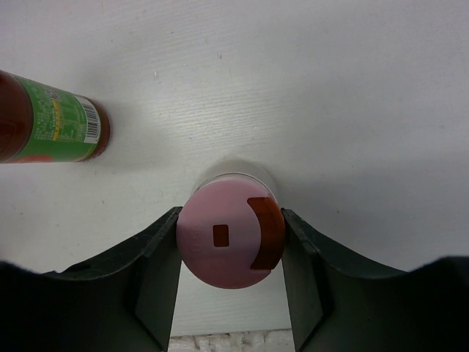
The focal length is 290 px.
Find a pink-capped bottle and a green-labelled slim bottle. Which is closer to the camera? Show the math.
Pink-capped bottle: at (223, 221), depth ≈ 12.0 cm
Green-labelled slim bottle: at (51, 125), depth ≈ 17.0 cm
Compare the depths: 12.0 < 17.0
Closer: pink-capped bottle
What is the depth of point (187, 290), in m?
0.238
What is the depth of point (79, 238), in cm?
24.7
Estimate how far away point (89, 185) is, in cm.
24.2
